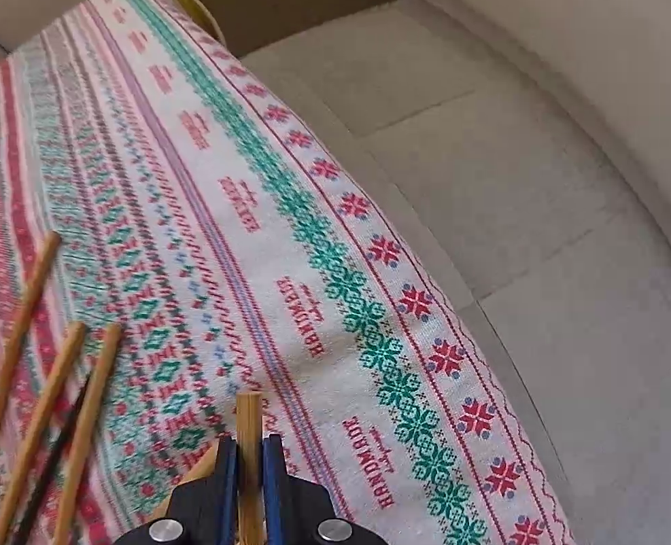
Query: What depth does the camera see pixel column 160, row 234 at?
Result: Roughly 8.2 inches from the viewpoint.
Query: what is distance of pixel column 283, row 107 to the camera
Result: 9.5 inches.
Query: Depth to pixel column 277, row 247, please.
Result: I'd estimate 7.7 inches.
